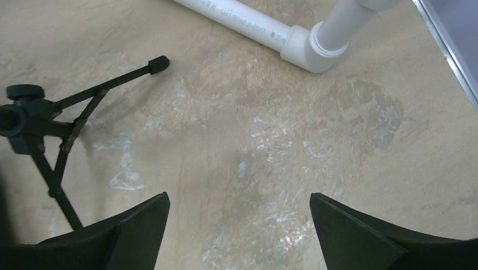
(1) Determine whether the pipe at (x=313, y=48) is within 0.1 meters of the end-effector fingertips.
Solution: No
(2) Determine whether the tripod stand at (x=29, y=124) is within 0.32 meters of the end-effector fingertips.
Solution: Yes
